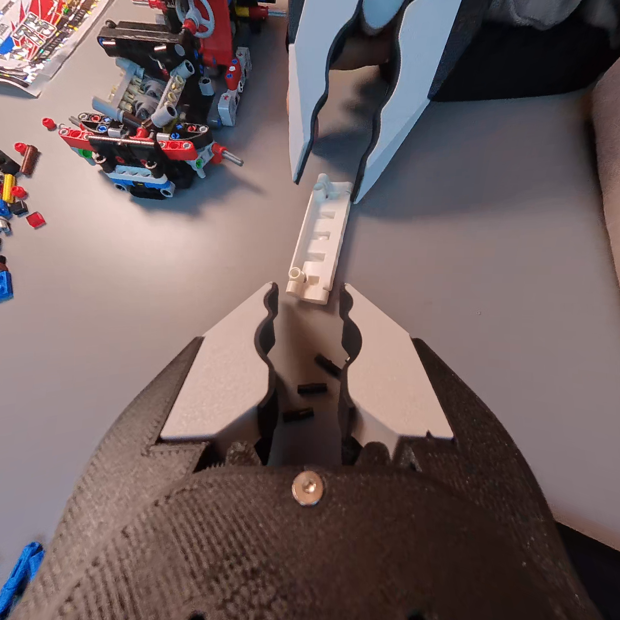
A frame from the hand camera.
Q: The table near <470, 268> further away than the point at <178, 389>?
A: yes
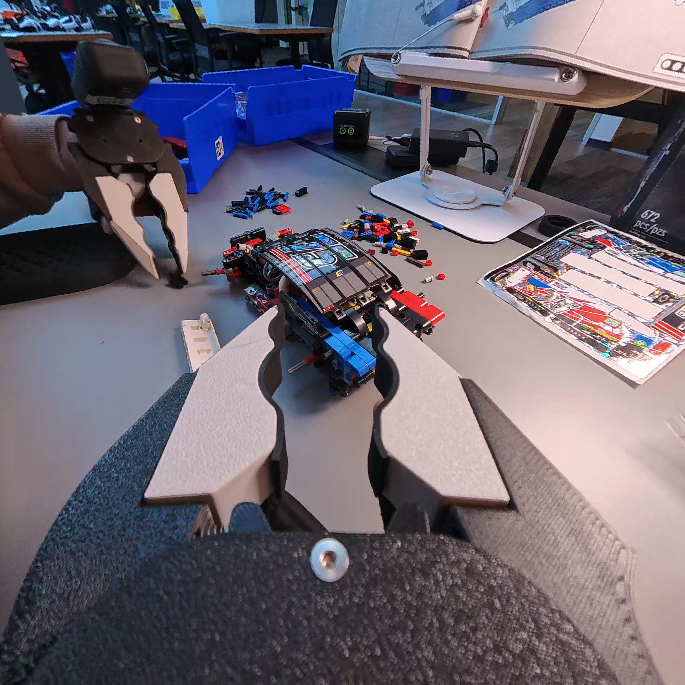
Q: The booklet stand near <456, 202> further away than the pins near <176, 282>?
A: yes
